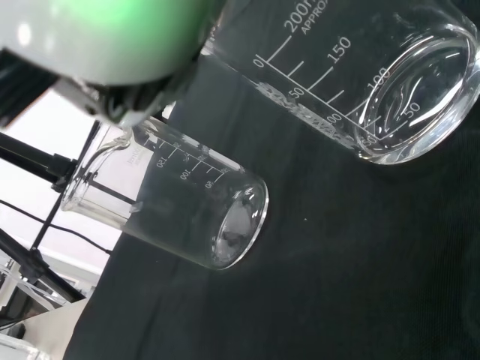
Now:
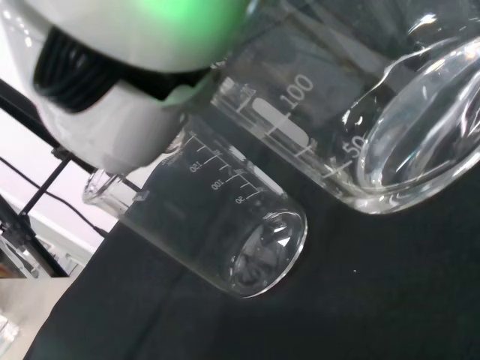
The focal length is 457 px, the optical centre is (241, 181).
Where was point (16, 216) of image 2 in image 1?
[27, 252]
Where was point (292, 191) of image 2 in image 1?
[255, 169]
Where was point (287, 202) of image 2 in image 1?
[246, 176]
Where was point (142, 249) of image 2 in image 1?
[143, 254]
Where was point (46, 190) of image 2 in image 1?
[51, 223]
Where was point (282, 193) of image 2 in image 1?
[239, 168]
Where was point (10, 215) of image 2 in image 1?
[20, 252]
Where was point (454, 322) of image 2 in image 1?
[377, 238]
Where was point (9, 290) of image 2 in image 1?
[37, 325]
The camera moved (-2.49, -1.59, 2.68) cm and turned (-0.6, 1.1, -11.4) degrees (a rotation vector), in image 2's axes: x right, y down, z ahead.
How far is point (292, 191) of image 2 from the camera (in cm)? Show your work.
In image 1: (255, 169)
Lens distortion: small
With the camera's turn undone = (255, 169) rotated by (0.6, -1.1, 11.4) degrees = (249, 166)
Parallax in x = 249 − 292 = -43 px
Pixels from centre = 249 − 241 = 8 px
Depth = (focal length × move right − pixels from centre × move ahead) / parallax = (457 × (-2.49) − 8 × 2.68) / (-43) = (-1137.93 − 21.44) / (-43) = -1159.37 / (-43) = 27.0 cm
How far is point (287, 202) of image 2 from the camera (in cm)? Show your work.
In image 1: (246, 176)
Lens distortion: small
With the camera's turn undone = (246, 176) rotated by (0.6, -1.1, 11.4) degrees = (239, 171)
Parallax in x = 239 − 287 = -48 px
Pixels from centre = 239 − 241 = -2 px
Depth = (focal length × move right − pixels from centre × move ahead) / parallax = (457 × (-2.49) − (-2) × 2.68) / (-48) = (-1137.93 − (-5.36)) / (-48) = -1132.57 / (-48) = 23.6 cm
